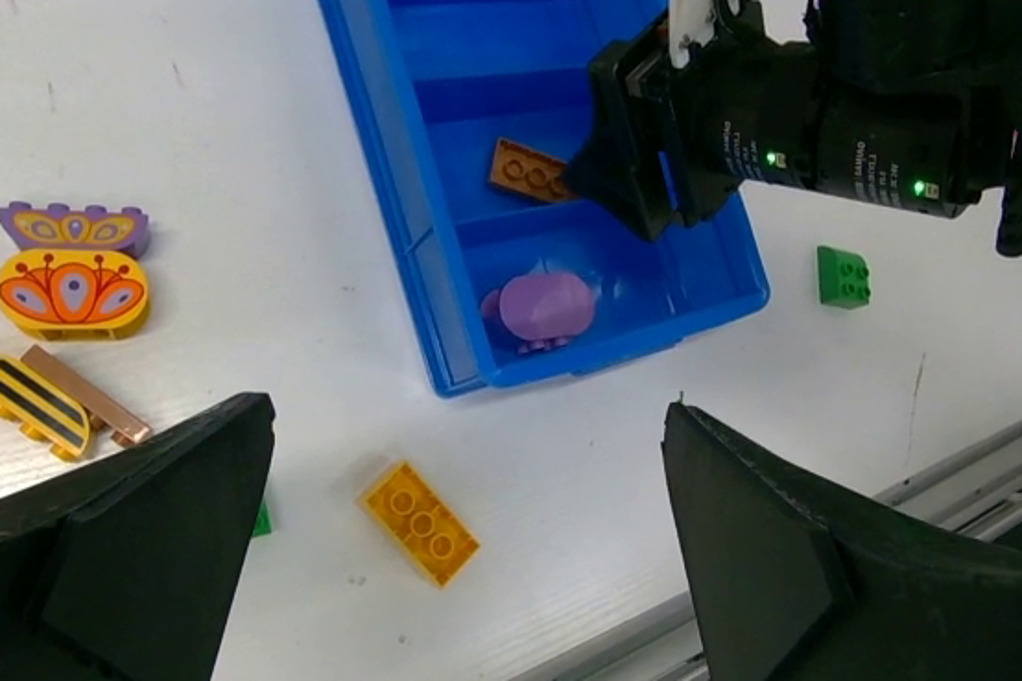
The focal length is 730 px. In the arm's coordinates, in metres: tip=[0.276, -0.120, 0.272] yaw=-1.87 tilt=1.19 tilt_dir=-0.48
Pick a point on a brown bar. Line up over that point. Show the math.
Brown bar: pixel (87, 401)
Going straight down, the gripper lands at: (288, 487)
Offset right in the picture ≈ -0.096 m
Offset up in the picture ≈ 0.033 m
Picture right, in the arm's axes = (cos(yaw), sin(yaw)) = (cos(-1.87), sin(-1.87)) = (-0.295, -0.956)
Picture up, in the arm's axes = (-sin(yaw), cos(yaw)) = (0.956, -0.295)
Move = offset right × picture right + offset up × picture up = -0.096 × (-0.295, -0.956) + 0.033 × (0.956, -0.295) = (0.060, 0.082) m
Goal = tip + move = (0.276, -0.120) + (0.060, 0.082) = (0.336, -0.038) m
Length of the move = √(0.060² + 0.082²) = 0.102 m
Lined up already (within 0.02 m)? 0.102 ≥ 0.02, so no
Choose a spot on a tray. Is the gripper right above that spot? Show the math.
Tray: pixel (530, 237)
Going straight down, the gripper lands at: (288, 487)
Offset right in the picture ≈ 0.137 m
Offset up in the picture ≈ 0.160 m
Picture right, in the arm's axes = (cos(yaw), sin(yaw)) = (cos(-1.87), sin(-1.87)) = (-0.295, -0.956)
Picture up, in the arm's axes = (-sin(yaw), cos(yaw)) = (0.956, -0.295)
Move = offset right × picture right + offset up × picture up = 0.137 × (-0.295, -0.956) + 0.160 × (0.956, -0.295) = (0.113, -0.178) m
Goal = tip + move = (0.276, -0.120) + (0.113, -0.178) = (0.389, -0.298) m
Length of the move = √(0.113² + (-0.178)²) = 0.211 m
Lined up (within 0.02 m)? 0.211 ≥ 0.02, so no
